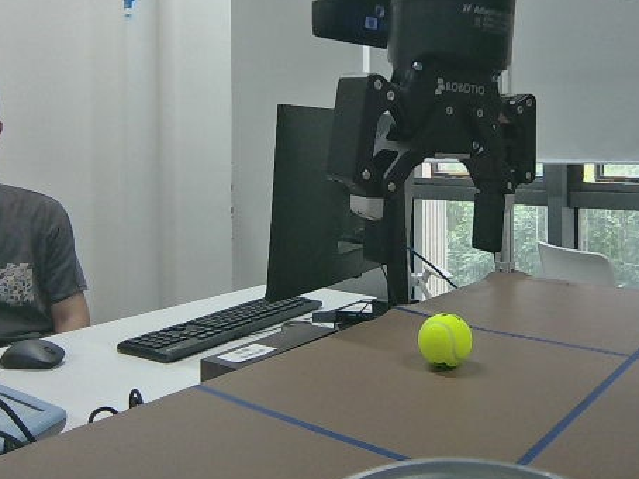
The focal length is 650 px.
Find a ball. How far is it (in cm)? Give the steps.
Position in the image: (444, 338)
Opposite edges: (418, 340), (472, 340)
Size in pixels = 472 − 418 = 54 px
Actual size ≈ 6.8 cm
Depth = focal length × actual size ÷ size in pixels = 650 × 6.8 ÷ 54 = 81.9 cm
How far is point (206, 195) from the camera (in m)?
2.420
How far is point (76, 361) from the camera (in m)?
1.146
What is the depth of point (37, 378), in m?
1.068
